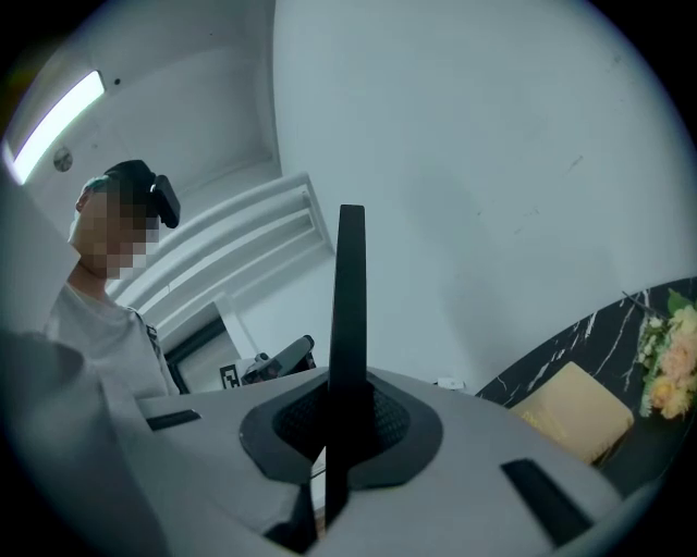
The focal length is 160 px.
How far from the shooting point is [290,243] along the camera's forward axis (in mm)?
1377

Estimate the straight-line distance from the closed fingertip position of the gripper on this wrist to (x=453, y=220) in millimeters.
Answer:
547

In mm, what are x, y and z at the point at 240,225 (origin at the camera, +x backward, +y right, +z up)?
(-989, -758, 392)

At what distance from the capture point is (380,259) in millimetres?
899

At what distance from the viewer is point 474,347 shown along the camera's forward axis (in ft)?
2.075

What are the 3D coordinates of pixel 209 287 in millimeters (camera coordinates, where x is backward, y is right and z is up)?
(-1120, -1151, -46)

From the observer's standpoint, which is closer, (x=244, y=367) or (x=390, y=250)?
(x=244, y=367)

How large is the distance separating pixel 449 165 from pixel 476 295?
1.465 feet

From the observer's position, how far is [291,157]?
3.377ft

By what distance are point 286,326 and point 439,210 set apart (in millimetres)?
1157

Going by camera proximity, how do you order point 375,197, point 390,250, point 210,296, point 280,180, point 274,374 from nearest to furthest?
point 274,374
point 375,197
point 390,250
point 280,180
point 210,296

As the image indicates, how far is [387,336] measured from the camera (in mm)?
1220

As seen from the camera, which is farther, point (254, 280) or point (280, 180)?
point (254, 280)

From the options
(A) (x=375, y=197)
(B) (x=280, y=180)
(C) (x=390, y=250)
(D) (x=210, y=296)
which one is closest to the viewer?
(A) (x=375, y=197)

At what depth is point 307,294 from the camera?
1.261m

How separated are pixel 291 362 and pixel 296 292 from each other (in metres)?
1.056

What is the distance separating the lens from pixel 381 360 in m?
1.216

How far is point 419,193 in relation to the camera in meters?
0.498

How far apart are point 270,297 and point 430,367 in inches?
51.29

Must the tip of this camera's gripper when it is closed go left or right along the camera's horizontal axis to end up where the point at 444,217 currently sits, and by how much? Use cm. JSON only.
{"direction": "right", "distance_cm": 31.9}

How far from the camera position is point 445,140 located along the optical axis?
32.8cm

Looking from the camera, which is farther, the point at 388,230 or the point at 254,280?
the point at 254,280

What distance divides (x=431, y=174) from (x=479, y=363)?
2.835 ft

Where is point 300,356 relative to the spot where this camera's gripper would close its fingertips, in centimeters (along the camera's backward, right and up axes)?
(-14.5, -7.4, -6.9)

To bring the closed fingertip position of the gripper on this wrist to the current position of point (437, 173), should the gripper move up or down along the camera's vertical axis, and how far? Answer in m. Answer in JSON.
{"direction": "up", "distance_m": 0.381}

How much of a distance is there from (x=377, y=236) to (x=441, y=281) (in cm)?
38.1

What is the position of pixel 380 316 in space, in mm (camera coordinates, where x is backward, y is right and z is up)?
(-1288, 249, -272)
